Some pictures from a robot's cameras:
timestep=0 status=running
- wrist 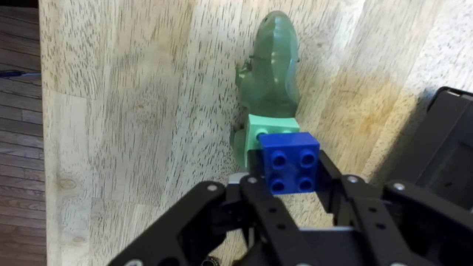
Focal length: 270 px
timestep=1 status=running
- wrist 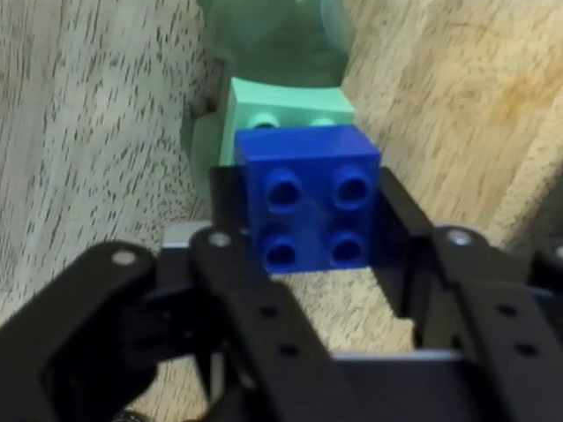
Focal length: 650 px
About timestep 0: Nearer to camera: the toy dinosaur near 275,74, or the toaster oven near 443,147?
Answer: the toy dinosaur
